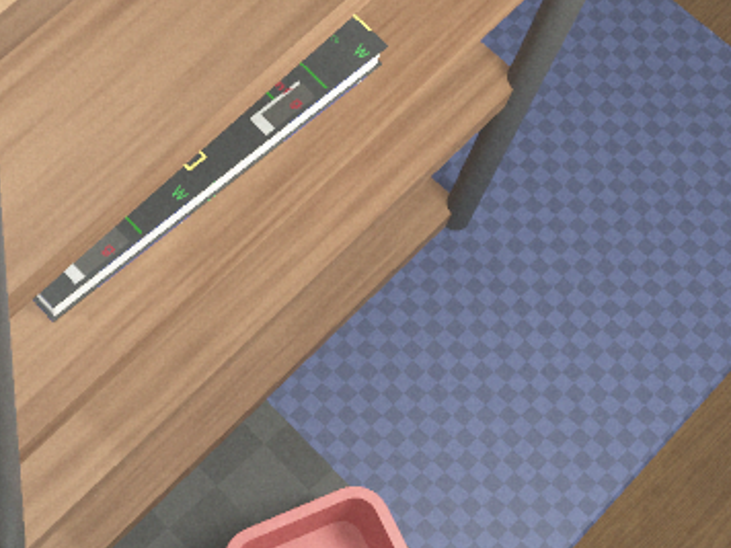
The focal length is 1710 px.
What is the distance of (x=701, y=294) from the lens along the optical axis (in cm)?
103.2

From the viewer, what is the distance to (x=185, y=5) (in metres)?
0.524

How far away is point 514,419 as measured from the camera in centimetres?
98.0

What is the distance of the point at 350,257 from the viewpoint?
98.2 cm
